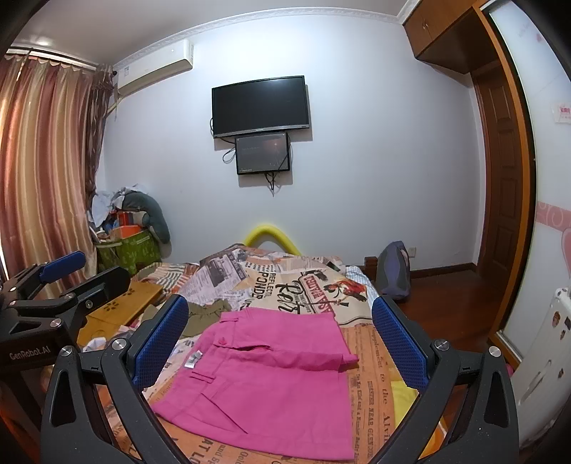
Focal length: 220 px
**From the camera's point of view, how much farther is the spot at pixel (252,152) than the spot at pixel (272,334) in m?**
1.06 metres

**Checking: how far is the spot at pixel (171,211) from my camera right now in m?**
1.80 metres

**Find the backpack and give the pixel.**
(392,271)

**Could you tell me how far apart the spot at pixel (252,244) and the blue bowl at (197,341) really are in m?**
can't see any blue bowl

